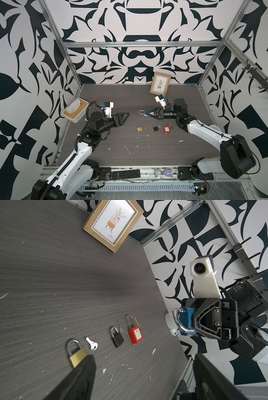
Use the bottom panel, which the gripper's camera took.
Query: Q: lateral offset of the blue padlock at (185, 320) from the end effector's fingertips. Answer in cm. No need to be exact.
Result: right: 6 centimeters
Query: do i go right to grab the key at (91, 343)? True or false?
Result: false
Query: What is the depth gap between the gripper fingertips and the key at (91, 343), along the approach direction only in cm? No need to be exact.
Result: about 16 centimeters
